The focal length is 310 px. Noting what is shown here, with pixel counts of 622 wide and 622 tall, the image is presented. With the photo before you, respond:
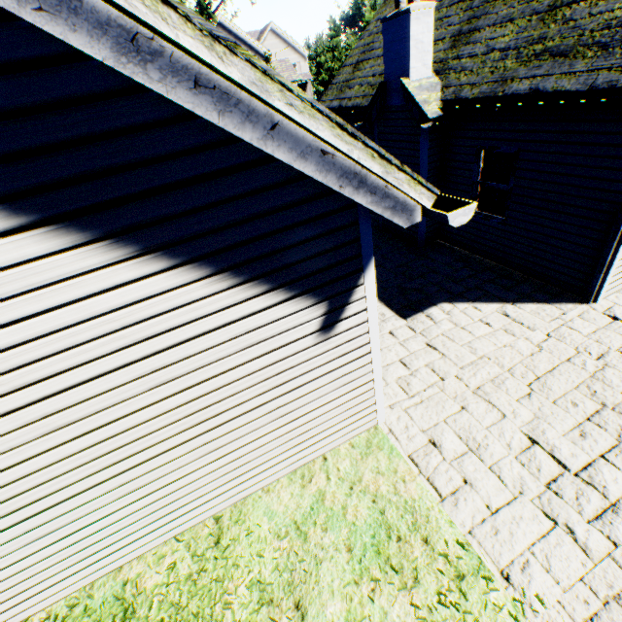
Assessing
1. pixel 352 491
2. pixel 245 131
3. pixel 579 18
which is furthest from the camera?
pixel 579 18

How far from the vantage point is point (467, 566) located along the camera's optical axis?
10.6ft

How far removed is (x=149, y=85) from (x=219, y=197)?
870 mm

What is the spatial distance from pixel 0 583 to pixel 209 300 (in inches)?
145

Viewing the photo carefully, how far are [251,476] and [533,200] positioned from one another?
23.4 ft

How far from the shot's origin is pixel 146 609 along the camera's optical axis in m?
3.43

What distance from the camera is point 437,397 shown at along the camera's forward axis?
4902 millimetres

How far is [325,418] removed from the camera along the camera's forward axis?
4.09 metres

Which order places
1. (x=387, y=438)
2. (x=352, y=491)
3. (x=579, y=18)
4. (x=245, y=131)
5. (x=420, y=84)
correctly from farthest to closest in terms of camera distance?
(x=420, y=84) > (x=579, y=18) > (x=387, y=438) > (x=352, y=491) > (x=245, y=131)

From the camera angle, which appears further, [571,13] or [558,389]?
[571,13]

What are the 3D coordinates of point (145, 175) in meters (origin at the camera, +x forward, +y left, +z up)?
(2.03, 1.08, 0.88)

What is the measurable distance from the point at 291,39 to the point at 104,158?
62336 millimetres

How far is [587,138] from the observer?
5.06 meters

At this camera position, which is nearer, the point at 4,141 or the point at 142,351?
the point at 4,141

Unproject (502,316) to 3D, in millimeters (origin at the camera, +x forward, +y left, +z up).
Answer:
(6078, -3751, -104)

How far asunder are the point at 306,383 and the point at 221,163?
7.99 feet

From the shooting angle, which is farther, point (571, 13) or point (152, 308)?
point (571, 13)

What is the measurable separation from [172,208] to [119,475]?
8.94 ft

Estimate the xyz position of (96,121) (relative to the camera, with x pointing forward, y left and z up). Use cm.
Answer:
(181, 125, 110)

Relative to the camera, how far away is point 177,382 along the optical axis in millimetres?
2885

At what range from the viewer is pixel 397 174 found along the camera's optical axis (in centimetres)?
211

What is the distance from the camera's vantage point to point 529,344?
5.41 m

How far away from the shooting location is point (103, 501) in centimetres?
320
